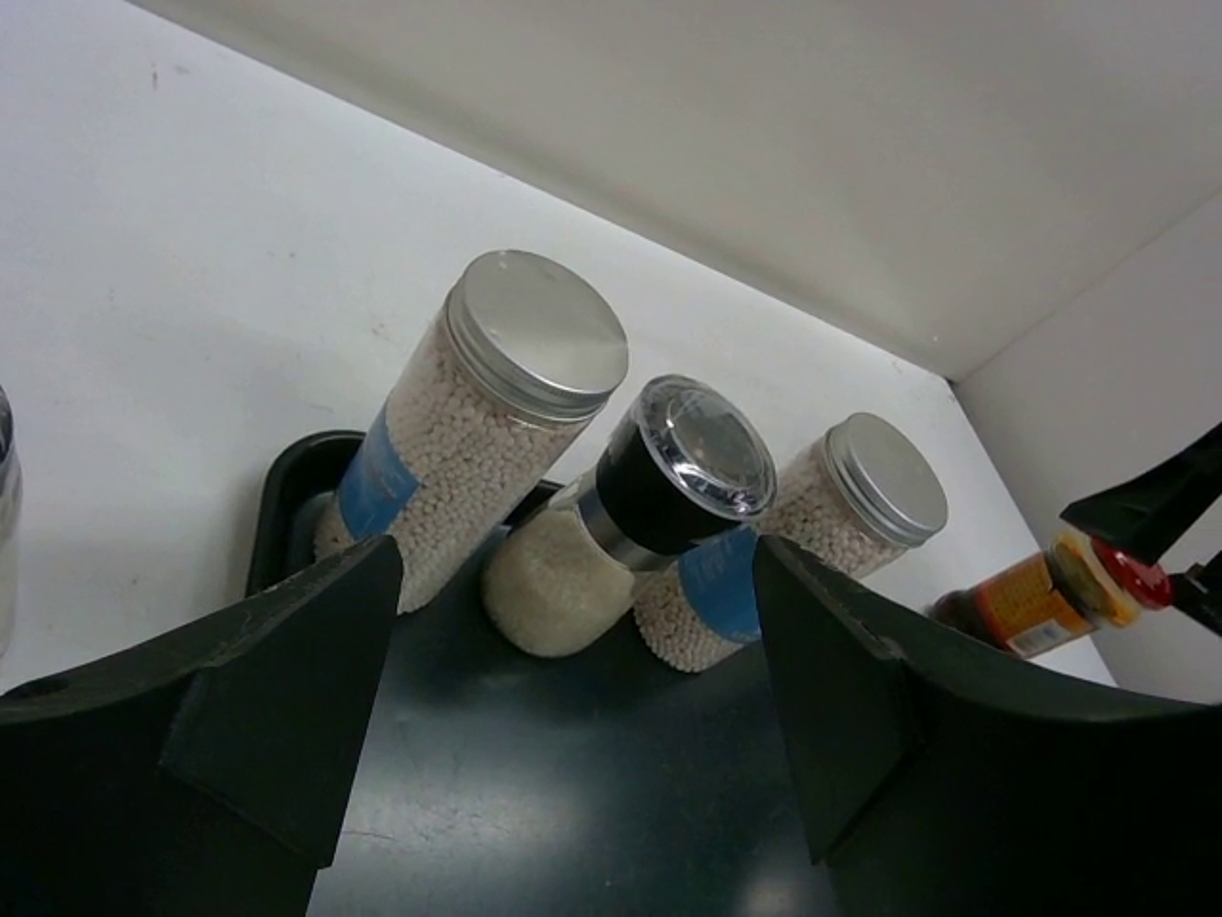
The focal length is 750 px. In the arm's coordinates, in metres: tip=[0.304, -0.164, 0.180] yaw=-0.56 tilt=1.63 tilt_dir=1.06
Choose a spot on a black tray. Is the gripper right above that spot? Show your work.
Black tray: pixel (600, 782)
Going straight down, the gripper lands at: (311, 803)
Error right in the image ≈ 0.115 m
Error up in the image ≈ 0.031 m
Image right, in the arm's axes = (cos(yaw), sin(yaw)) = (cos(-0.56), sin(-0.56)) = (0.847, -0.531)
Image up, in the arm's axes = (-sin(yaw), cos(yaw)) = (0.531, 0.847)
Move = error right × image right + error up × image up = 0.115 × (0.847, -0.531) + 0.031 × (0.531, 0.847) = (0.114, -0.035) m
Target = tip + move = (0.304, -0.164) + (0.114, -0.035) = (0.418, -0.199) m
Length of the move = √(0.114² + (-0.035)²) = 0.119 m
Lined up (within 0.02 m)? 0.119 ≥ 0.02, so no
